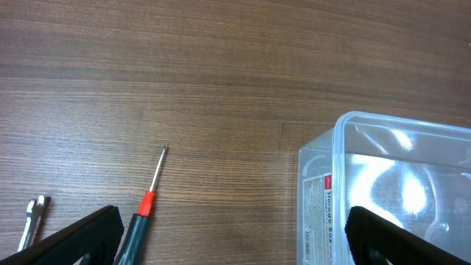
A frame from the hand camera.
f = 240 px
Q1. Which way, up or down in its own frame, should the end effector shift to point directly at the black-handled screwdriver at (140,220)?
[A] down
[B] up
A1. [A]

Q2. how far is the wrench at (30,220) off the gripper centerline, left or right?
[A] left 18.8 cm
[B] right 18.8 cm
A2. [A]

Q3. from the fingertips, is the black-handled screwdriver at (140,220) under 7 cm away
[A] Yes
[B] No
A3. [B]

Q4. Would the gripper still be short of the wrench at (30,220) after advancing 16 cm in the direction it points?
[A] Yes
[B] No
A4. [B]

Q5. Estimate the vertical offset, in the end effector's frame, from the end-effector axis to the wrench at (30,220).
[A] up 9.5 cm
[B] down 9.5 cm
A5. [B]

